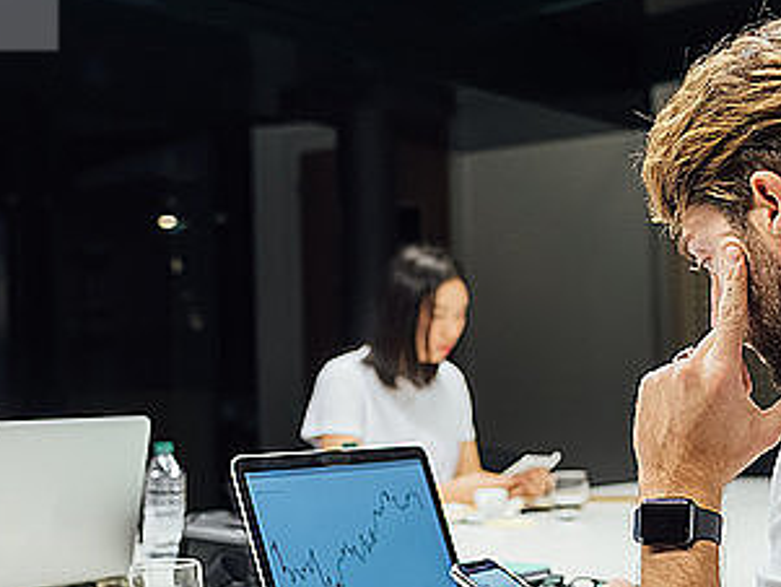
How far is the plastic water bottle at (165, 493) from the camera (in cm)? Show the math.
Edges: (169, 441), (160, 558)
True size ≈ 24.0 cm
Size in pixels = √((169 - 160)² + (558 - 441)²) = 117 px
Focal length ≈ 1360 px
Depth = focal length · true size / size in pixels = 1360 · 24.0 / 117 = 279.0 cm
